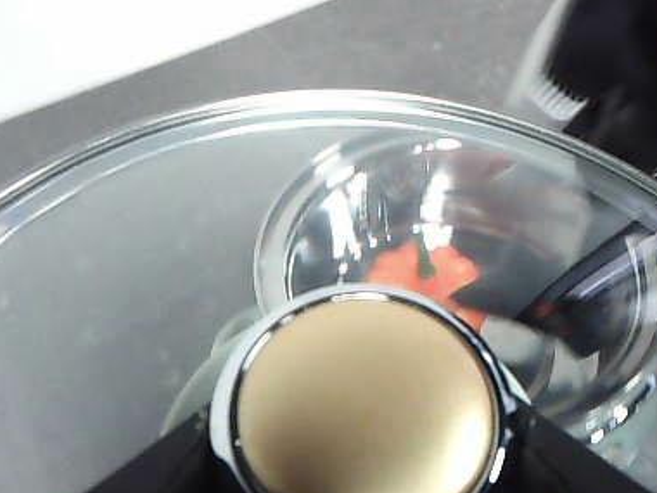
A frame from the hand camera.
> Say the depth of the surface at (x=573, y=440). Round it.
The camera is 11 cm from the surface at (x=573, y=440).
> Which is the more distant of the surface at (x=343, y=132) and the surface at (x=521, y=47)?
The surface at (x=521, y=47), by depth.
> State how much farther from the camera the surface at (x=102, y=113) is than the surface at (x=590, y=258). Round it.
That's about 57 cm.
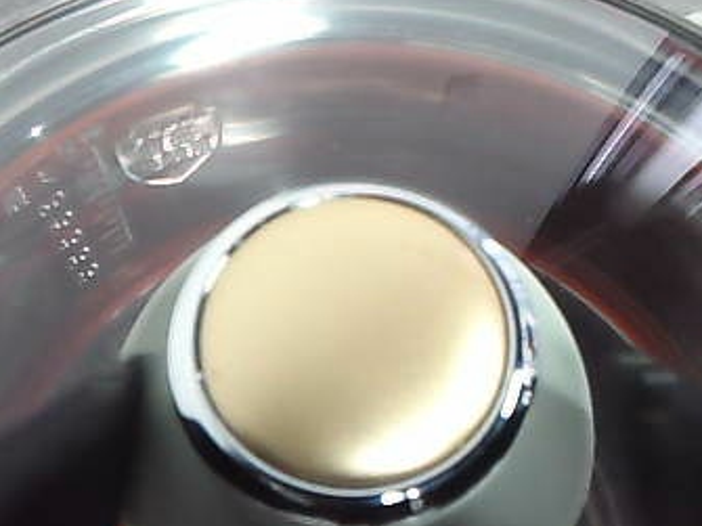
> Say the depth of the knob at (x=351, y=342). Round it.
The camera is 12 cm from the knob at (x=351, y=342).
> Which is the more distant of the lid at (x=327, y=86) and the surface at (x=656, y=405)?
The lid at (x=327, y=86), by depth.
> State how much farther from the camera the surface at (x=470, y=5) is than the surface at (x=212, y=493). Round it.
That's about 9 cm.
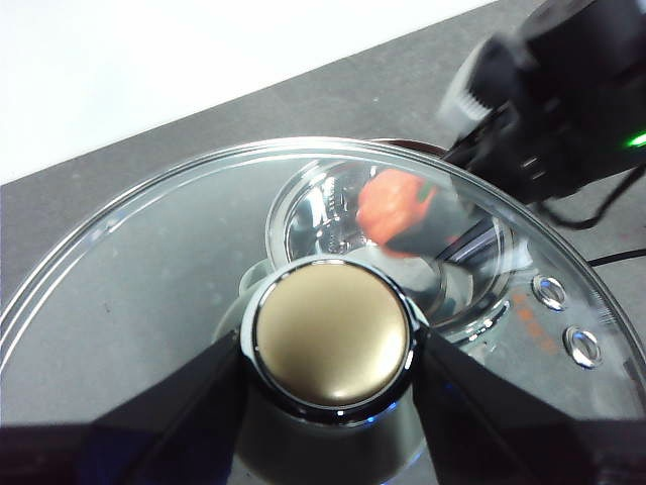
> Say the depth of the lid at (x=304, y=304). Round it.
The camera is 11 cm from the lid at (x=304, y=304).
> Which is the more distant of the surface at (x=38, y=294) and the surface at (x=222, y=387)?
The surface at (x=38, y=294), by depth.
> State how much farther from the camera the surface at (x=491, y=71) is than the surface at (x=399, y=447). Round it.
That's about 13 cm.
